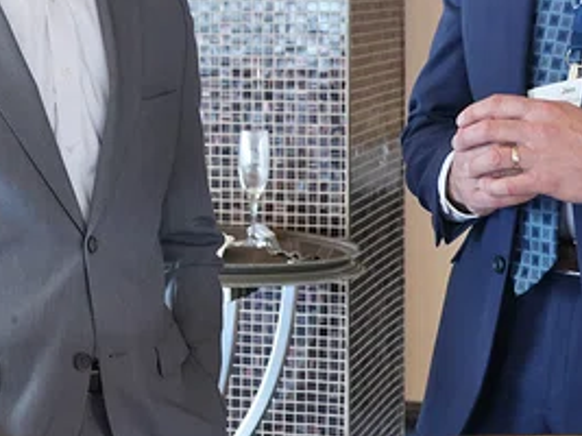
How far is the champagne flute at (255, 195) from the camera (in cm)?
343.2
